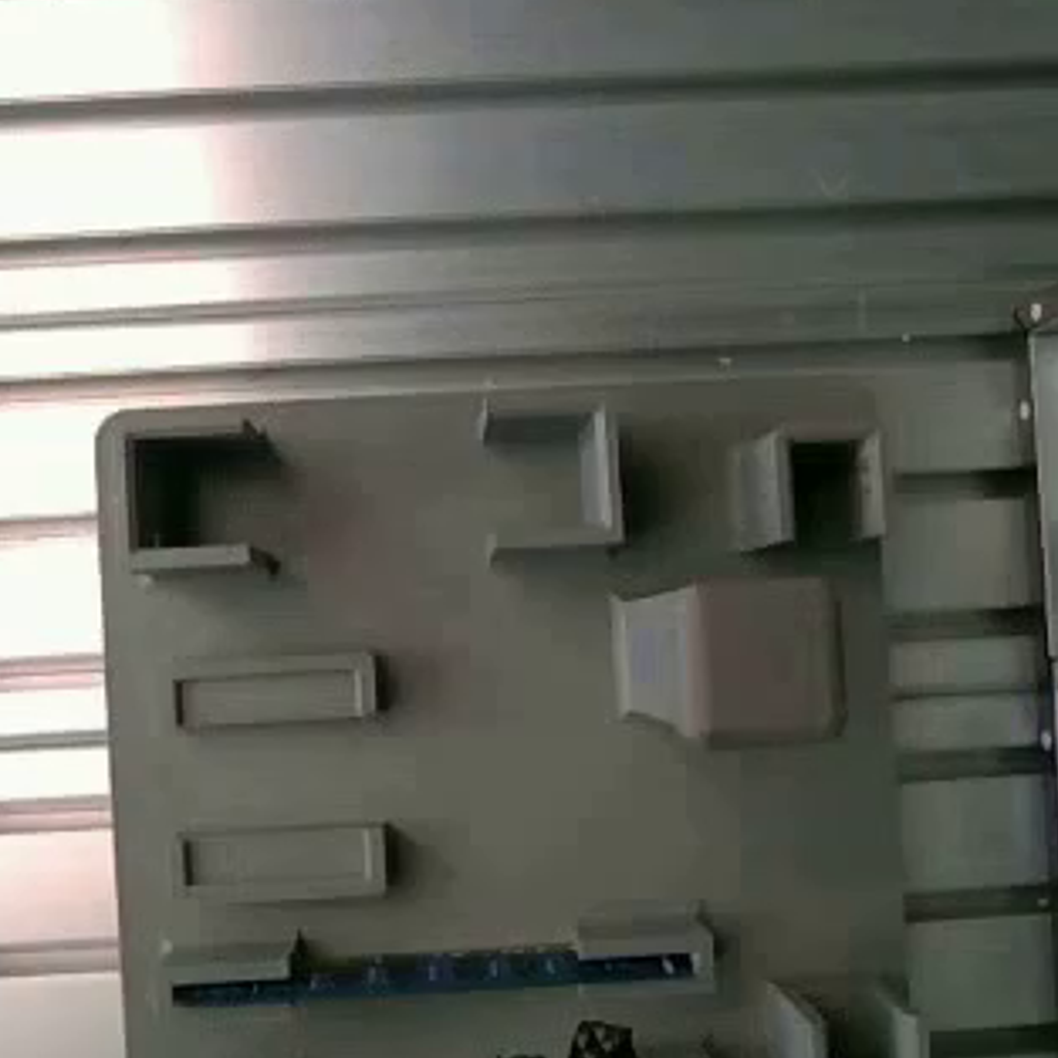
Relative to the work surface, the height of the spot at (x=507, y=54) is 0.0 inches.
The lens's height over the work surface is 14.8 inches.
